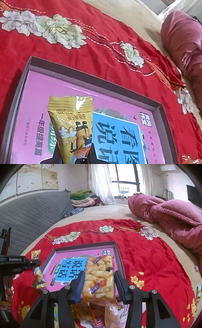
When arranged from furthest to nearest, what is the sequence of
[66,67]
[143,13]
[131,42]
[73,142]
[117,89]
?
[143,13], [131,42], [117,89], [66,67], [73,142]

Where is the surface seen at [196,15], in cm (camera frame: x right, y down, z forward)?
(201.0, -143.1, 269.9)

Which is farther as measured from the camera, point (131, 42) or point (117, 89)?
point (131, 42)

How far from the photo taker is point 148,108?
1.181ft

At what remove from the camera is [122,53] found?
1.447ft

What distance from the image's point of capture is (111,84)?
0.297 meters

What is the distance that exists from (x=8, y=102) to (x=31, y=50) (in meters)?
0.123

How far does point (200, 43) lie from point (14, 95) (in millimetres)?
802

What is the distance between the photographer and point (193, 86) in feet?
2.425

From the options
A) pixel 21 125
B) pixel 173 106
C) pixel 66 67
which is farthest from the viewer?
pixel 173 106

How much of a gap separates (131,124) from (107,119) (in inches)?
2.32

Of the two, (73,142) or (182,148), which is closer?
(73,142)

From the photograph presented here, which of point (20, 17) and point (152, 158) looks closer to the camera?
point (152, 158)

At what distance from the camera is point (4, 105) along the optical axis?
178 mm

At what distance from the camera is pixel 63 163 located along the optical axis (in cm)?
8.9

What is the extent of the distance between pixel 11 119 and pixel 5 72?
84mm

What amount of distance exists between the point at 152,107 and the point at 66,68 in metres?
0.221

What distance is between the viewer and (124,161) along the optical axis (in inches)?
9.15

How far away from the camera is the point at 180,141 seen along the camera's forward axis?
0.368 metres

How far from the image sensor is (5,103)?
0.588 ft

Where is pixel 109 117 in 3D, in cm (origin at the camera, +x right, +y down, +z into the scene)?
(1.5, 6.1, 27.8)

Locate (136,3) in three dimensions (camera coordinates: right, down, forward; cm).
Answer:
(32.4, -69.2, 126.7)

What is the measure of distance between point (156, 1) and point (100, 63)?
9.526 ft
